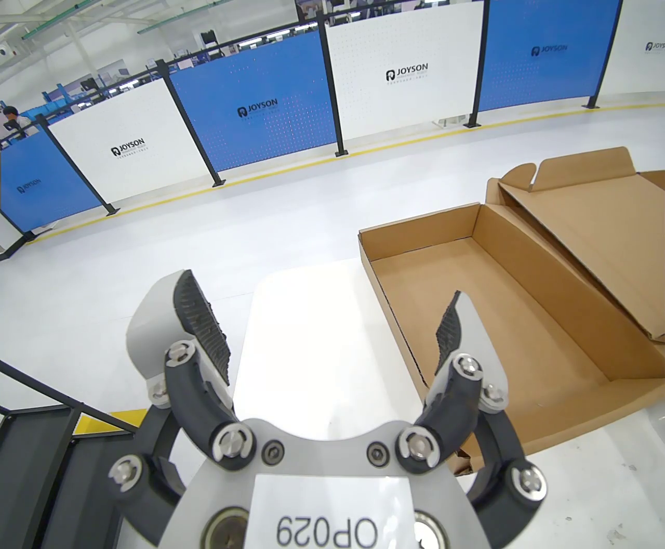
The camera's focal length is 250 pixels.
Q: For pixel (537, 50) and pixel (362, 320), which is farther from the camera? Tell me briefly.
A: Pixel (537, 50) lies farther out.
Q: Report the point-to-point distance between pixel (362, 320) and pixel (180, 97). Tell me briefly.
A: approx 2.85 meters
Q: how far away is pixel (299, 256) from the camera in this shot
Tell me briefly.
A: Depth: 1.56 meters.
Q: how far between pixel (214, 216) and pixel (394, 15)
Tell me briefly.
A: About 2.20 meters, straight-line.
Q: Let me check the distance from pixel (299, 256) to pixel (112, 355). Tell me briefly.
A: I get 1.17 meters.
